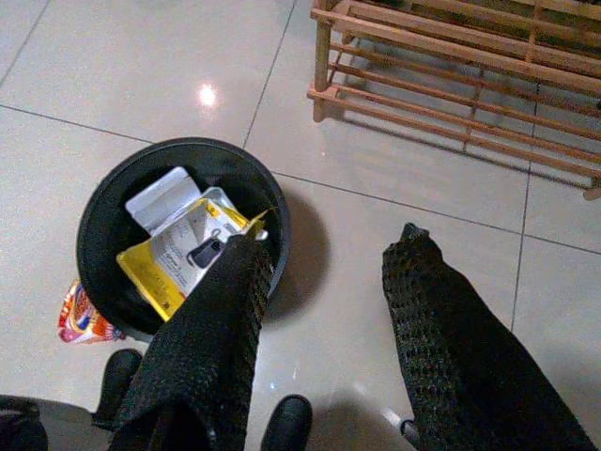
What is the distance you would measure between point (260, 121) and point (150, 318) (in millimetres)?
445

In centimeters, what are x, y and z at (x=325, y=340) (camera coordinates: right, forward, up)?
(4.7, 65.5, -19.9)

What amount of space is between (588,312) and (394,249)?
74.8 centimetres

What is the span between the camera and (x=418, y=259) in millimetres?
85

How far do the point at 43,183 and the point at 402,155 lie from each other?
27.95 inches

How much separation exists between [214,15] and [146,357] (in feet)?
3.08

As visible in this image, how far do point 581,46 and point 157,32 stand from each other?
0.80 meters

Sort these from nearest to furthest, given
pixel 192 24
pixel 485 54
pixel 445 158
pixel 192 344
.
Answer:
pixel 192 344 → pixel 485 54 → pixel 445 158 → pixel 192 24

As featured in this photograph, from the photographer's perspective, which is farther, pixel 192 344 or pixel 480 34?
pixel 480 34

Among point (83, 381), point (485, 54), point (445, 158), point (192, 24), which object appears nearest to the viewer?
point (485, 54)

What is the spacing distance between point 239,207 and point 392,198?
29.8 centimetres

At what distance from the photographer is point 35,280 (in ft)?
2.28

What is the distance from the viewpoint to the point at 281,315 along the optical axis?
26.35 inches

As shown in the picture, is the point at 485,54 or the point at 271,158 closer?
the point at 485,54

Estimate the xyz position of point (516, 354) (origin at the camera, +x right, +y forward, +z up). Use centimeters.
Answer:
(3.6, 6.2, -2.1)

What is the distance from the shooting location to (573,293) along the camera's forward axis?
662 mm

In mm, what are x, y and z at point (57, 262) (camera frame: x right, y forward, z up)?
(-445, 702, -68)

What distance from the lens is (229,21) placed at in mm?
840

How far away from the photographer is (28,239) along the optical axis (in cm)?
71.8

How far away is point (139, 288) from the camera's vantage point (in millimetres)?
429

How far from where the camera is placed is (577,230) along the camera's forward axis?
690 millimetres

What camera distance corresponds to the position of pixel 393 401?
62.7cm

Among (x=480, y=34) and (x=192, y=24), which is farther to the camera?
(x=192, y=24)
